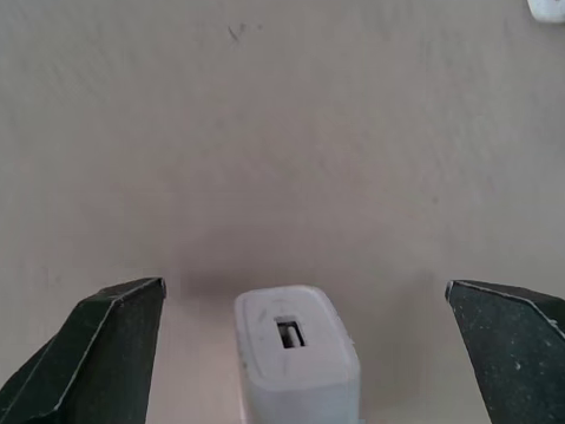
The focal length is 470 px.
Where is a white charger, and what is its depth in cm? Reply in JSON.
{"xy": [296, 354], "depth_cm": 8.8}
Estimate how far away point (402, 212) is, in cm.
12.3
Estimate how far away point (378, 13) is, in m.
0.101
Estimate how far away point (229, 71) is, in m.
0.100
